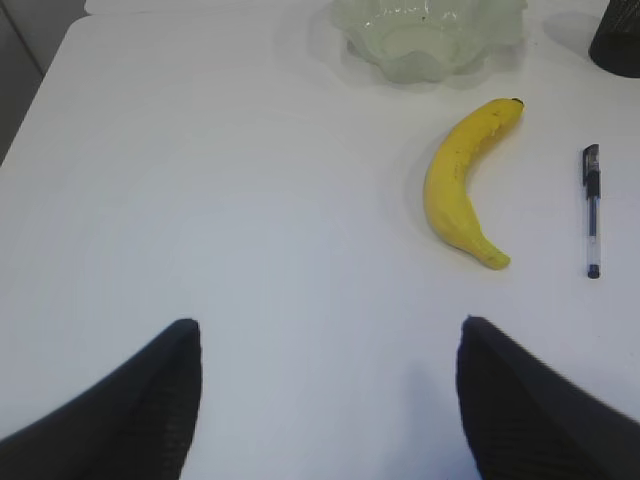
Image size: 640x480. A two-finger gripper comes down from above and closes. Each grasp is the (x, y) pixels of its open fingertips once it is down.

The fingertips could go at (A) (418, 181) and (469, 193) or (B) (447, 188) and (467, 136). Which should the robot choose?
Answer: A

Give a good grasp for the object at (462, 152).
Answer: [[420, 165], [483, 176]]

